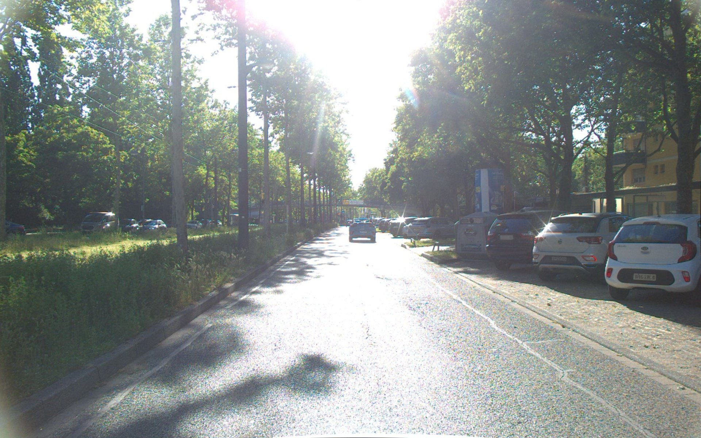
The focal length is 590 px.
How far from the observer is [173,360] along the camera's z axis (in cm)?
644

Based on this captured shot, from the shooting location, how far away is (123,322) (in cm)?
689

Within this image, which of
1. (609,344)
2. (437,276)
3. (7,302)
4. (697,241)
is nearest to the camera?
(7,302)

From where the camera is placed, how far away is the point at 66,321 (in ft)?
21.1

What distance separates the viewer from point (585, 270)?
12.9m

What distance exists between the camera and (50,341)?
5.58 m

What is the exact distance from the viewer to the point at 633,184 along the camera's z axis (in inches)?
2297

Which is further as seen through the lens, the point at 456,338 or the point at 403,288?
the point at 403,288

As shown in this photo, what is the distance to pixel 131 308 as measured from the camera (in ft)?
23.6

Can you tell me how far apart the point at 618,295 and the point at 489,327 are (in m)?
3.70

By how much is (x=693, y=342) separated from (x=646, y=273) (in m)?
2.91

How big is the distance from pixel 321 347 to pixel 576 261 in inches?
312

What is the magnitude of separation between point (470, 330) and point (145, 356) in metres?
4.32

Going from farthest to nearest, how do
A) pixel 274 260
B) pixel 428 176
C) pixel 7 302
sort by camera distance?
1. pixel 428 176
2. pixel 274 260
3. pixel 7 302

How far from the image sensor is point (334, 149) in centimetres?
6115

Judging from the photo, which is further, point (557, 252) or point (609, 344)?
point (557, 252)

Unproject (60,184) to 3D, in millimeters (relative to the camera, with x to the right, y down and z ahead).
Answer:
(-26040, -2551, 51877)

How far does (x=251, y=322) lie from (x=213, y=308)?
138cm

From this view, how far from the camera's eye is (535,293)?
12243mm

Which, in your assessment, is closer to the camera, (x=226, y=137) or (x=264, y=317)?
(x=264, y=317)

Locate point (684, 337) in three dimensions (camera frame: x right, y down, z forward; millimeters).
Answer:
(4270, 1508, 7677)

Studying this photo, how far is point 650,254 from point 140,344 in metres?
8.35

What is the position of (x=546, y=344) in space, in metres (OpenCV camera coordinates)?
(2.43, 1.57, 7.55)
